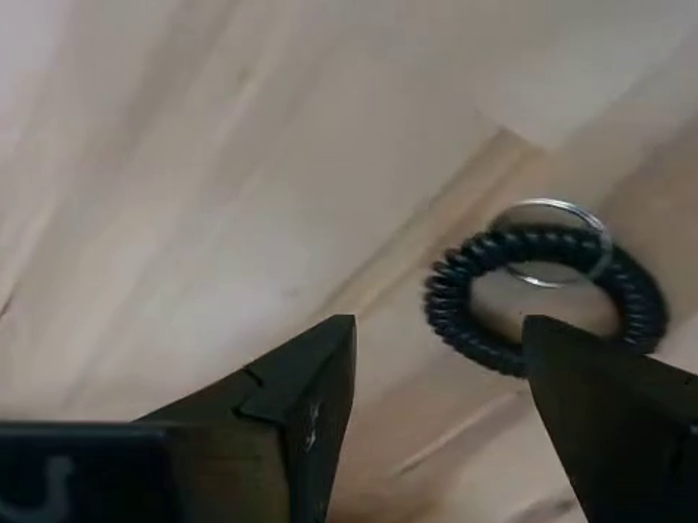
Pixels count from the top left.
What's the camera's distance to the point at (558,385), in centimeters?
8.4 centimeters
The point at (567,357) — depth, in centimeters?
8.0 centimeters
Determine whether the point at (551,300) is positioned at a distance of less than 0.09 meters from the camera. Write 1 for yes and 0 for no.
0
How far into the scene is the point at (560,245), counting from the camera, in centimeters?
10.8 centimeters
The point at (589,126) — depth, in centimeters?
9.6 centimeters
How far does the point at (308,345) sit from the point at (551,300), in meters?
0.071 meters
